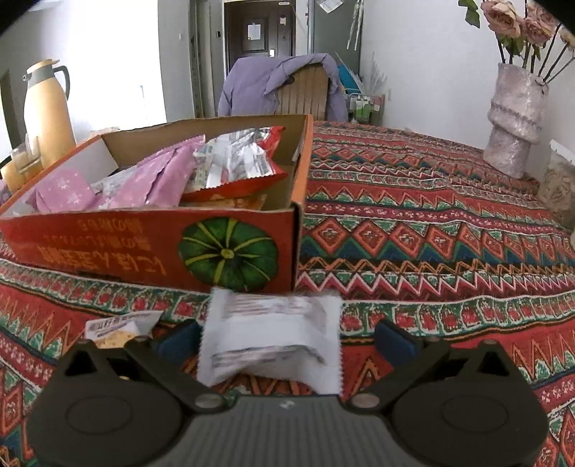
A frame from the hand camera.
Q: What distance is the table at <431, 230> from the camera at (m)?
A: about 0.233 meters
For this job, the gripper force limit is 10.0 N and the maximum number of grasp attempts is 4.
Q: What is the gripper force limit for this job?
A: The gripper force limit for this job is 10.0 N.
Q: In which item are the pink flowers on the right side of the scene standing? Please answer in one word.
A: Vase
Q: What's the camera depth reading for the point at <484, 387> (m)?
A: about 0.050 meters
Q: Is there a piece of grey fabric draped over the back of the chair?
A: Yes, a piece of grey fabric is draped over the back of the chair.
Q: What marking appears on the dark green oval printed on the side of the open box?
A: Lighter green stripes
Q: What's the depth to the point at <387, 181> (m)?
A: about 0.308 meters
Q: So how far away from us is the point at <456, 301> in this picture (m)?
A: about 0.167 meters
